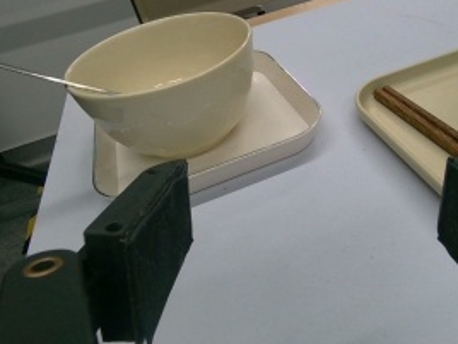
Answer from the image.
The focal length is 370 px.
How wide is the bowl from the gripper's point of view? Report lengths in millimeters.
100 mm.
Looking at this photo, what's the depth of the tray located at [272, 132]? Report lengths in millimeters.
258 mm.
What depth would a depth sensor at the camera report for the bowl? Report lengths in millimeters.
289 mm.
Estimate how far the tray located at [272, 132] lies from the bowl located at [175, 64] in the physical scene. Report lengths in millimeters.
100 mm.
